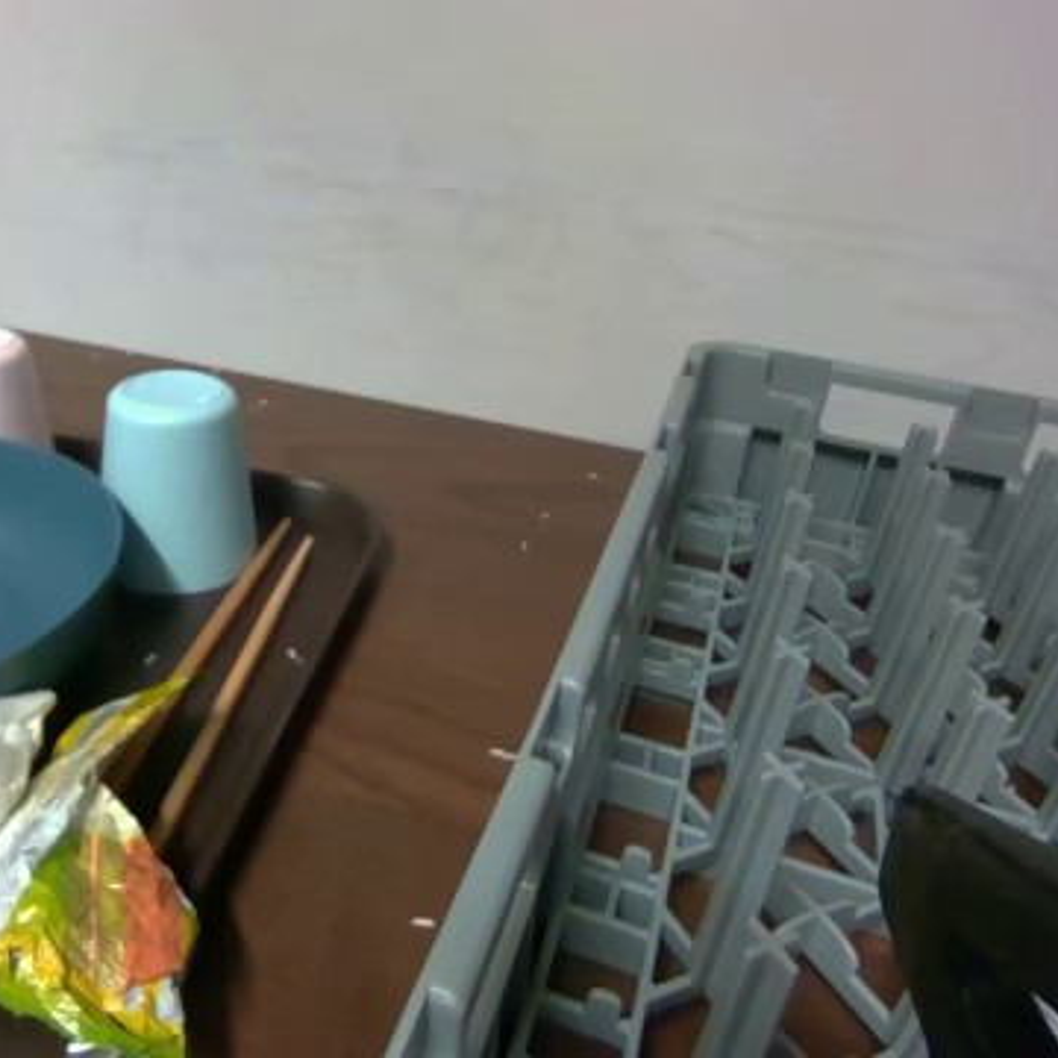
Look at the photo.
What's the real length of the light blue cup at <177, 474>, longest dimension (m)?

About 0.100 m, I think.

What is the distance between the camera and the light blue cup at <177, 474> (m)?

I'd estimate 0.407 m.

check: width of the light blue cup at <177, 474> < 0.04 m? Answer yes or no.

No.

